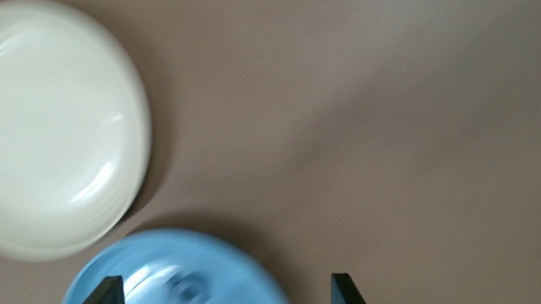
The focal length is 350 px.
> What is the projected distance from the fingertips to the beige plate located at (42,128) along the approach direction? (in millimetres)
Estimated 156 millimetres.
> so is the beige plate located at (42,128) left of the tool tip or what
Yes.
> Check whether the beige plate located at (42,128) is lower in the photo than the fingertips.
No.
